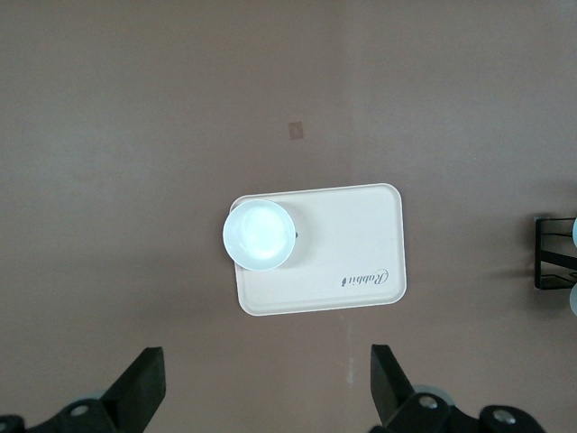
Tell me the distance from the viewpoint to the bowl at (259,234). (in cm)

Approximately 61.1 centimeters.

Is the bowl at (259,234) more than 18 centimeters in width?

No.

